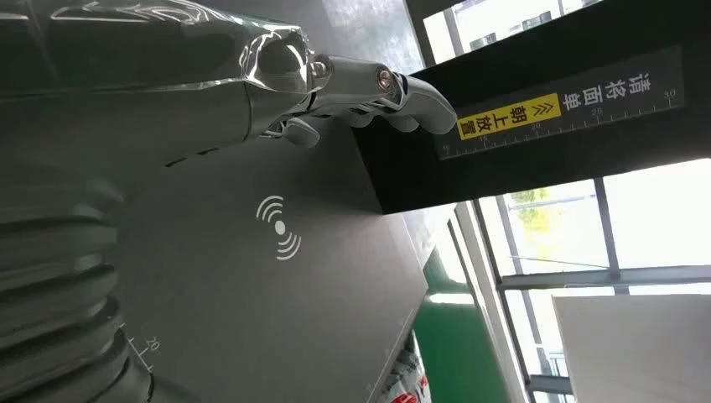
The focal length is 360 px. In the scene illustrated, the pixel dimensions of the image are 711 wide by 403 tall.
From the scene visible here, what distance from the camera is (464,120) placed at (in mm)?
322
